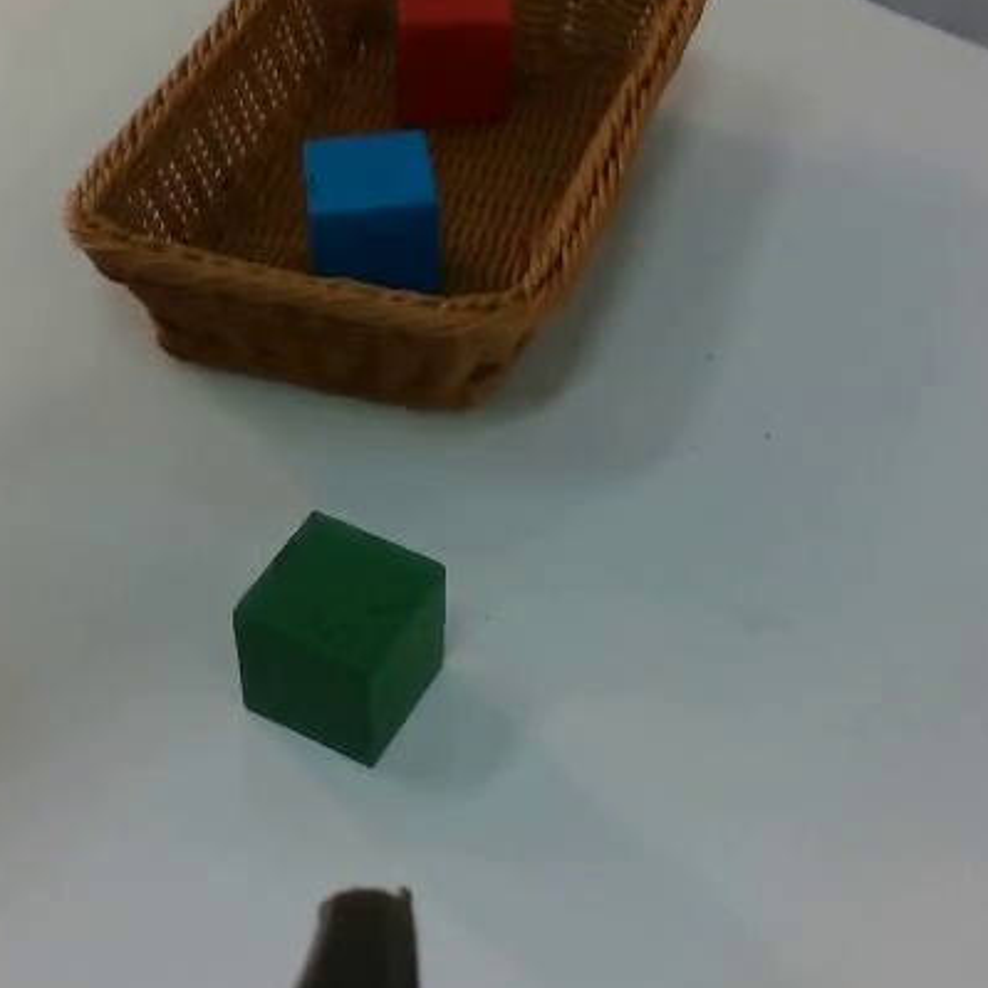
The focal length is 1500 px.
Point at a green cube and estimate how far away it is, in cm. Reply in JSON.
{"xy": [340, 637], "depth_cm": 44.9}
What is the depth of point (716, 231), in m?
0.651
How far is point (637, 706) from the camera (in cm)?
48.6
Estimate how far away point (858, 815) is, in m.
0.456
